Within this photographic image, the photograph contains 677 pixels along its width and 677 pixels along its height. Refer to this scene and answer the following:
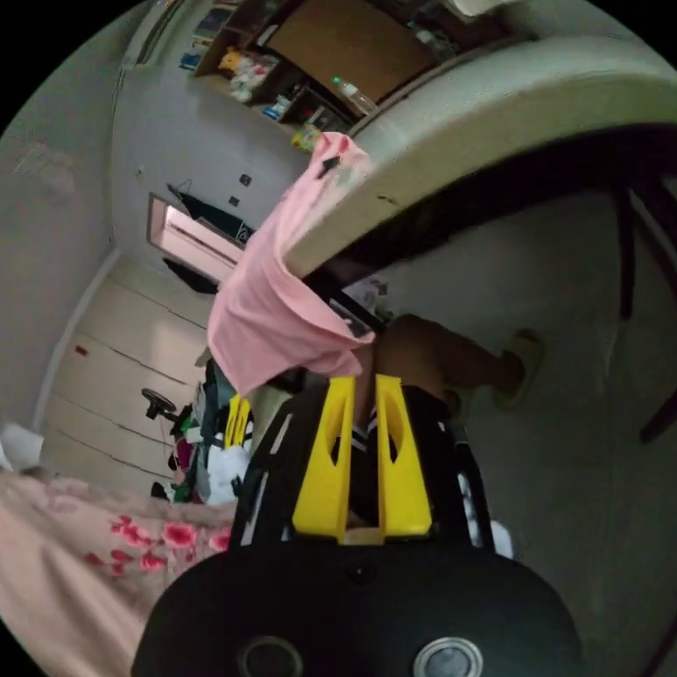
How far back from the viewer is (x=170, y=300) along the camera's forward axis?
3.417 m

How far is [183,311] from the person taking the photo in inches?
137.95

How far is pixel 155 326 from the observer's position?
10.599 feet

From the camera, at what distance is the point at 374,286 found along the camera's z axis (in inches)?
55.92

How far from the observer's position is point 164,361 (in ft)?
10.532

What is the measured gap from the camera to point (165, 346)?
10.724 feet

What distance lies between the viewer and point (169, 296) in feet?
11.212

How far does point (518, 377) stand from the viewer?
0.709 metres

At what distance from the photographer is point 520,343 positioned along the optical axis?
751mm
